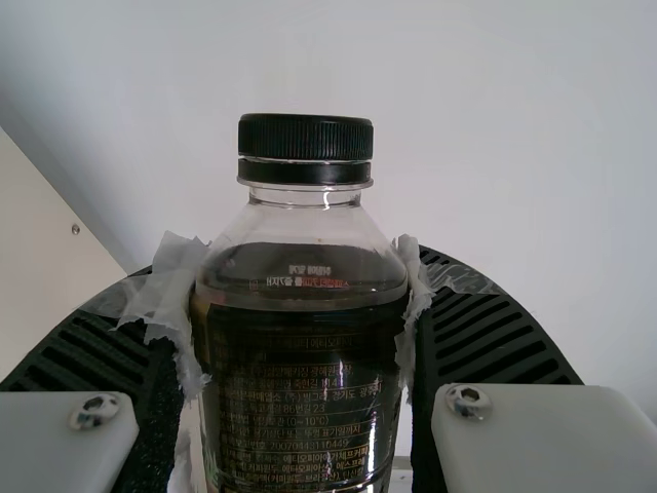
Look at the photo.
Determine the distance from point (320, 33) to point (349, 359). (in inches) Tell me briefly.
Close to 14.9 inches.

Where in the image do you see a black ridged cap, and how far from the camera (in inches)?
(304, 149), 3.8 inches

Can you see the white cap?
No

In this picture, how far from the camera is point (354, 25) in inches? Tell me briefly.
Estimated at 15.2 inches.

